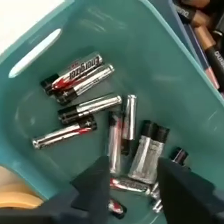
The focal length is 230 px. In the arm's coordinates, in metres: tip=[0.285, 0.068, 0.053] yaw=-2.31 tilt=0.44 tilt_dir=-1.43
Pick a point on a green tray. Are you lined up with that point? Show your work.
Green tray: pixel (8, 112)
Going straight down, the gripper lands at: (98, 153)
Offset right in the image ~ -0.057 m
Offset up in the image ~ 0.027 m
Image right, in the arm's axes = (cos(yaw), sin(yaw)) = (cos(-2.31), sin(-2.31)) = (-0.674, -0.739)
Image up, in the arm's axes = (-sin(yaw), cos(yaw)) = (0.739, -0.674)
Move = offset right * image right + offset up * image up = -0.057 * (-0.674, -0.739) + 0.027 * (0.739, -0.674) = (0.058, 0.024) m
Goal = tip + move = (0.285, 0.068) + (0.058, 0.024) = (0.343, 0.092) m
Distance to move = sqrt(0.058**2 + 0.024**2) = 0.063 m
Lined up (within 0.02 m)? 0.063 >= 0.02, so no
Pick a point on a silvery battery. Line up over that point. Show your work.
Silvery battery: pixel (145, 153)
Going straight down, the gripper lands at: (98, 153)
Offset right in the image ~ 0.030 m
Offset up in the image ~ 0.000 m
Image right, in the arm's axes = (cos(yaw), sin(yaw)) = (cos(-2.31), sin(-2.31)) = (-0.674, -0.739)
Image up, in the arm's axes = (-sin(yaw), cos(yaw)) = (0.739, -0.674)
Move = offset right * image right + offset up * image up = 0.030 * (-0.674, -0.739) + 0.000 * (0.739, -0.674) = (-0.020, -0.022) m
Goal = tip + move = (0.285, 0.068) + (-0.020, -0.022) = (0.265, 0.046) m
Distance to move = sqrt((-0.020)**2 + (-0.022)**2) = 0.030 m
Lined up before the move (within 0.02 m)? 0.030 >= 0.02, so no
